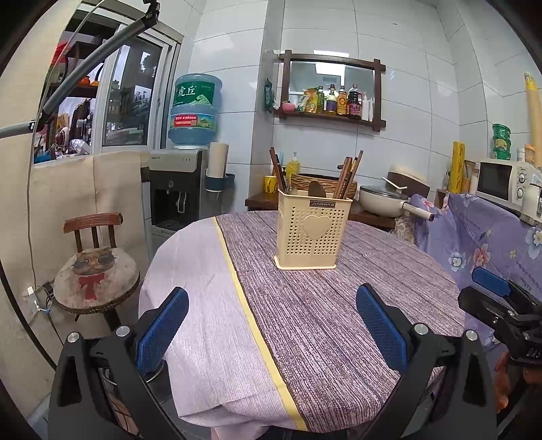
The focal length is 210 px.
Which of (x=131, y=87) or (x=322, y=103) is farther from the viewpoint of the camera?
(x=322, y=103)

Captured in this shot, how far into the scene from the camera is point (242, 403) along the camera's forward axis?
149 millimetres

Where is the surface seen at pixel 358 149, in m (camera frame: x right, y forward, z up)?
(0.593, 1.268, 0.533)

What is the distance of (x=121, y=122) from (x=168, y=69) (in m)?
0.436

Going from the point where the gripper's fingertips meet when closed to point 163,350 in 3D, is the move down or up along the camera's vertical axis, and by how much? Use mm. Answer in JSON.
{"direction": "down", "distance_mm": 19}

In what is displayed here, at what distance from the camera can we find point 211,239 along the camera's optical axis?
20.58 inches

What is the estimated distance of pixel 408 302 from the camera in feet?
1.034

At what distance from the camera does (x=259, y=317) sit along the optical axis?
0.919 ft

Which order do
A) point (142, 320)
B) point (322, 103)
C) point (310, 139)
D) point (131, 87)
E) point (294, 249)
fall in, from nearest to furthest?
point (142, 320)
point (294, 249)
point (131, 87)
point (322, 103)
point (310, 139)

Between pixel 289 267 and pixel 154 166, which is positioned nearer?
pixel 289 267

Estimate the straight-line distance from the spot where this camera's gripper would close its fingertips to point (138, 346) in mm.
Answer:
90

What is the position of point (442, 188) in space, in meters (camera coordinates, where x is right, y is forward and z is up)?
(1.274, 1.141, 0.292)

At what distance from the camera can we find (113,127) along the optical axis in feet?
2.308

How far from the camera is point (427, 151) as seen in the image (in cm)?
111.9

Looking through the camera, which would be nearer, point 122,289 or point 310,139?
point 122,289

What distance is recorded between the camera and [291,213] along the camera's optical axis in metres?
0.378

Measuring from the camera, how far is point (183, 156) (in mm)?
846

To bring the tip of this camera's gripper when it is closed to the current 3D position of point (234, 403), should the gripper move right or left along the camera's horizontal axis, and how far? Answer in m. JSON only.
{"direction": "left", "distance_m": 0.036}

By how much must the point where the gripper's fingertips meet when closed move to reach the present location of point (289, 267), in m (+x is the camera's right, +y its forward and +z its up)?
(0.037, 0.289, -0.048)

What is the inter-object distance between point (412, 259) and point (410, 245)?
12.7cm

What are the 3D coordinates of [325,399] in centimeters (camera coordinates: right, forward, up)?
(5.6, 15.5, -17.9)

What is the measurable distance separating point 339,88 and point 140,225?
4.990 feet

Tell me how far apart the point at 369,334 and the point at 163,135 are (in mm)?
1280

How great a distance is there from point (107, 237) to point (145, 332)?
847 mm

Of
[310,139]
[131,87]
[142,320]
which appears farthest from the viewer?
[310,139]

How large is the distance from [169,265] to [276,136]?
4.135ft

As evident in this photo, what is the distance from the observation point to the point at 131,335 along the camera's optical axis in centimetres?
6.0
